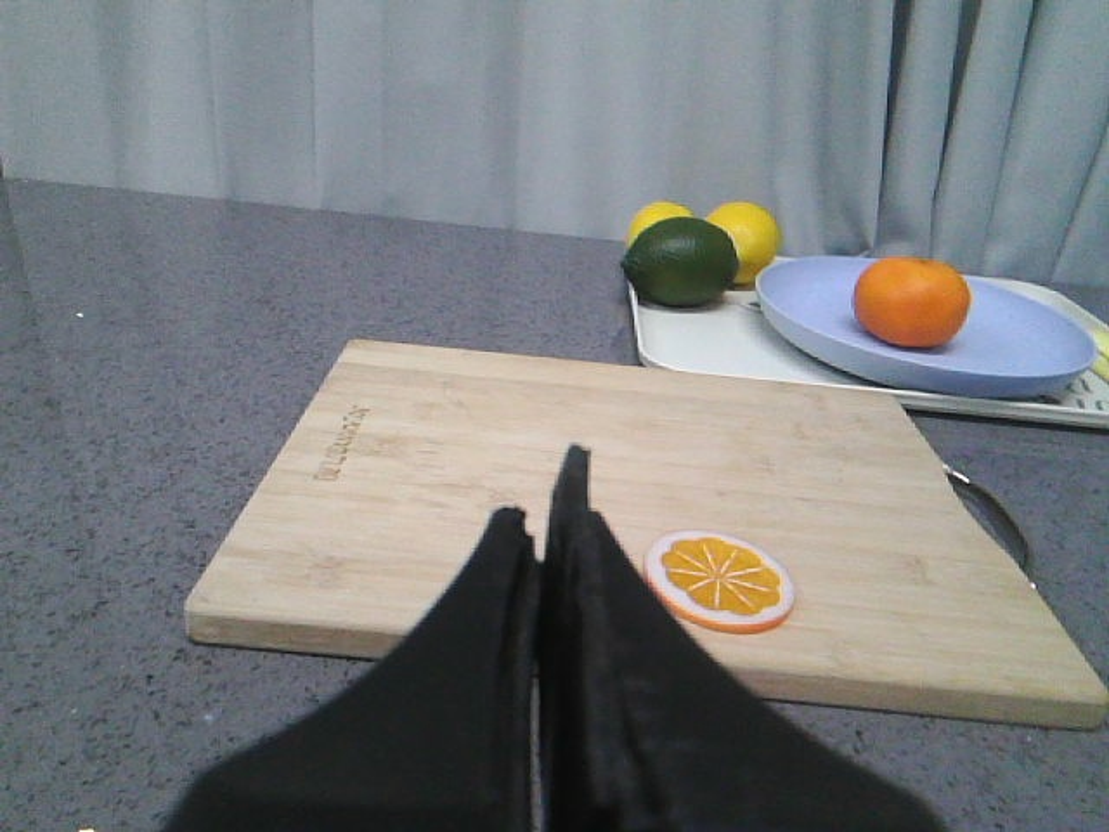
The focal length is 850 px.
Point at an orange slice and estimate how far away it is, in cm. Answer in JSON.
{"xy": [718, 581], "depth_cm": 33.1}
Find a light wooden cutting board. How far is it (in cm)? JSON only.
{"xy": [919, 619], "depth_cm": 32.9}
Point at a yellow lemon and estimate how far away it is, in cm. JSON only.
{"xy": [752, 229], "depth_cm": 68.0}
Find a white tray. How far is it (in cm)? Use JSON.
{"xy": [725, 338], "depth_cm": 60.6}
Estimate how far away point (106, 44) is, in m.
0.74
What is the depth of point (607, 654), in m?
0.08
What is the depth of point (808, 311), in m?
0.66
